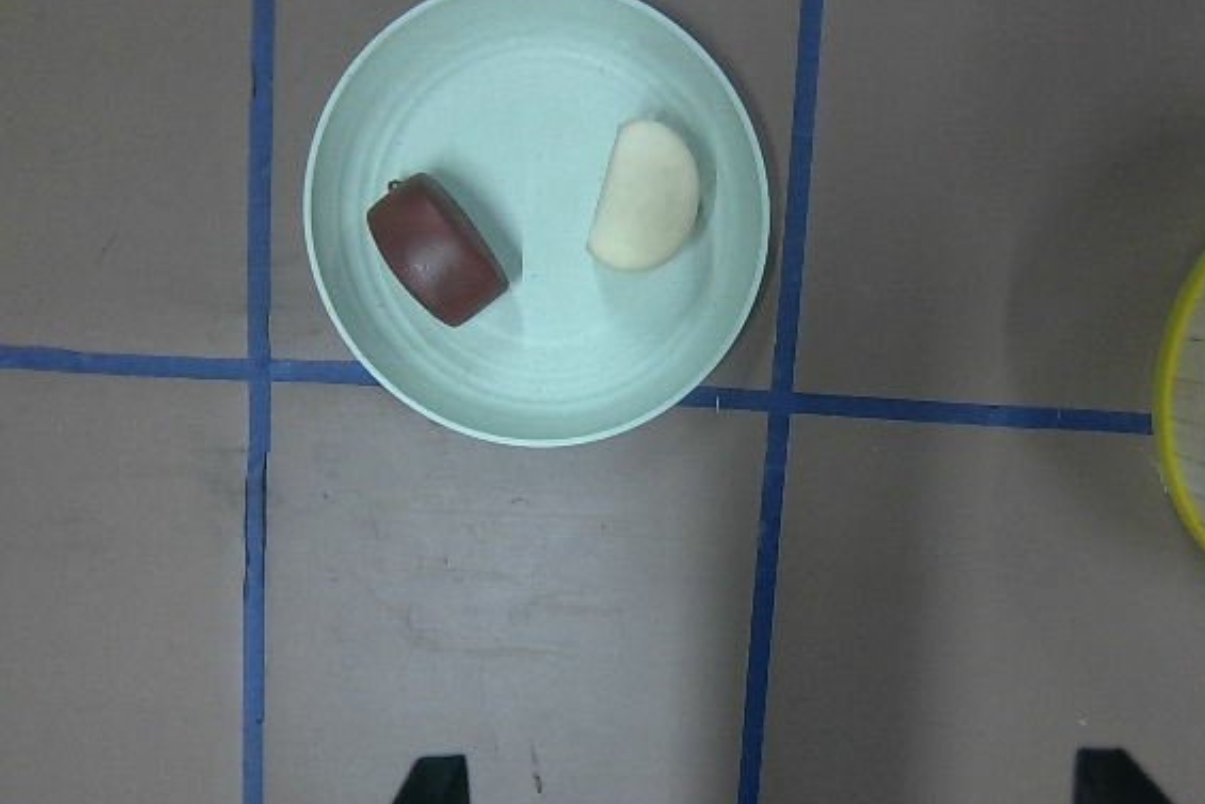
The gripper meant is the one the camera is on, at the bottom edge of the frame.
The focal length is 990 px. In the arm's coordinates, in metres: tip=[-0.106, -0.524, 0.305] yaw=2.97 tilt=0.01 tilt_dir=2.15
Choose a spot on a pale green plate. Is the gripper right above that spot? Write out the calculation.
Pale green plate: at (500, 88)
Where the gripper would land: (711, 469)
Error right in the picture: about -0.092 m
Error up in the picture: about 0.175 m
Picture right, in the arm's axes = (cos(yaw), sin(yaw)) = (cos(2.97), sin(2.97)) = (-0.985, 0.171)
Picture up, in the arm's axes = (-sin(yaw), cos(yaw)) = (-0.171, -0.985)
Move = error right * picture right + error up * picture up = -0.092 * (-0.985, 0.171) + 0.175 * (-0.171, -0.985) = (0.061, -0.188) m
Target = tip + move = (-0.106, -0.524) + (0.061, -0.188) = (-0.045, -0.712) m
Length of the move = sqrt(0.061^2 + (-0.188)^2) = 0.198 m
Lined up (within 0.02 m)? 0.198 >= 0.02, so no
